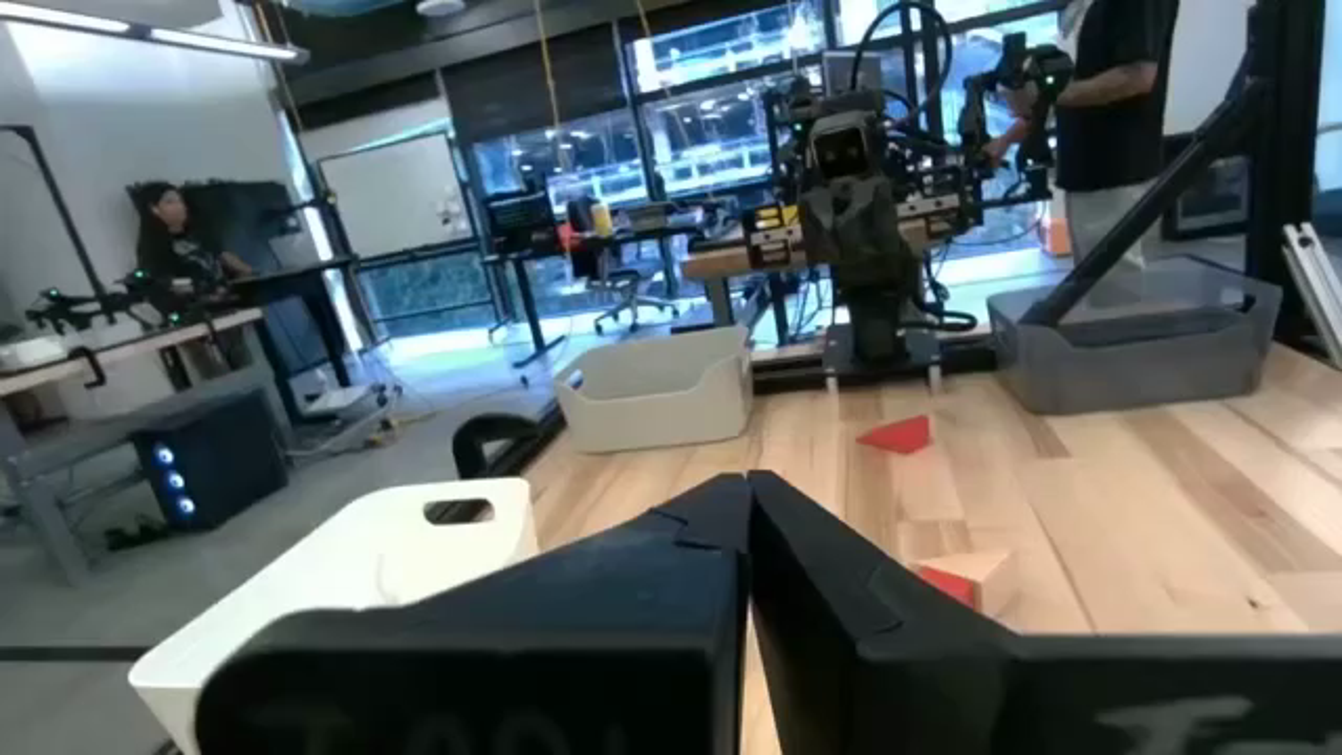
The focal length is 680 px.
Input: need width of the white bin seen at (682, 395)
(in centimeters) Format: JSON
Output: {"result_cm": 19.3}
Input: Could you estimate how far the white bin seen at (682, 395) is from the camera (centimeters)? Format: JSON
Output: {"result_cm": 65.9}
